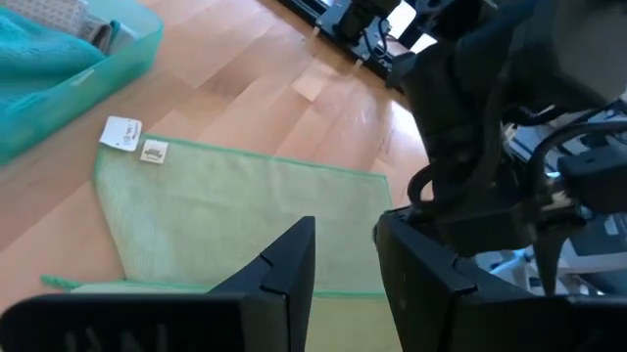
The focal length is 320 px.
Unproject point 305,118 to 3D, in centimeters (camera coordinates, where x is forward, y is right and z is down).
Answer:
(51.1, -1.8, -9.7)

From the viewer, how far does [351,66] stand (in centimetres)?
64.0

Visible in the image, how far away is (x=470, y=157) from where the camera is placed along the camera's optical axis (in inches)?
8.73

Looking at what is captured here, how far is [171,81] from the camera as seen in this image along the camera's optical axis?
432mm

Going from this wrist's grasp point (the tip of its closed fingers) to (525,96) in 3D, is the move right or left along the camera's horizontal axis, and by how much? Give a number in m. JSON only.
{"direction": "right", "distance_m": 0.106}

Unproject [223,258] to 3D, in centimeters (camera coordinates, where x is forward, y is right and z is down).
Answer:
(35.1, -10.3, 8.8)

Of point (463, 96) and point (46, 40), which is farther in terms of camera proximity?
point (46, 40)

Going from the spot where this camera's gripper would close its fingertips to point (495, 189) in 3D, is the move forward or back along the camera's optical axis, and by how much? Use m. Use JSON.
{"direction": "forward", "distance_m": 0.093}

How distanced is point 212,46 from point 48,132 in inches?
10.30

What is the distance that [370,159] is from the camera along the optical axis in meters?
0.535

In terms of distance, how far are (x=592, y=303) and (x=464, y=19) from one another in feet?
0.781

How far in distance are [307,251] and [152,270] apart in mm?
292

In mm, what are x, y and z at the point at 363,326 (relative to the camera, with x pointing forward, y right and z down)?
(387, 58, 181)

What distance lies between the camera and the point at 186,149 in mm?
394

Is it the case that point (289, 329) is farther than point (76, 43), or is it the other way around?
point (76, 43)

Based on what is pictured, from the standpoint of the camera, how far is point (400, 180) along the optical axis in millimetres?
544

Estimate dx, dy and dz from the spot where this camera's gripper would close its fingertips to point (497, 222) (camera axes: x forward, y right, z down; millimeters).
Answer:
(91, 105, 9)

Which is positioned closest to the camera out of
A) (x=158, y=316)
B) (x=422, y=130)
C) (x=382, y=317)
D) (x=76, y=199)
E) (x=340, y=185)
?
(x=158, y=316)

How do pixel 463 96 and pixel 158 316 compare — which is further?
pixel 463 96

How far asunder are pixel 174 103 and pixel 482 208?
15.08 inches

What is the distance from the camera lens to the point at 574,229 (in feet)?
0.694

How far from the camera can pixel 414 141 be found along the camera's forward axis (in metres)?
0.619

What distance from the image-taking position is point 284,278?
6.5 centimetres

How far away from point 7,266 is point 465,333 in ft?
1.186

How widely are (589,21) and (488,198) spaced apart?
106 millimetres

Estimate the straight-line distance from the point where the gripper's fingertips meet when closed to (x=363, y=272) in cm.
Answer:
33.6

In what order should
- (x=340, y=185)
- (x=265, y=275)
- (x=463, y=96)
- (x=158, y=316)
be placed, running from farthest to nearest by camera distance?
1. (x=340, y=185)
2. (x=463, y=96)
3. (x=265, y=275)
4. (x=158, y=316)
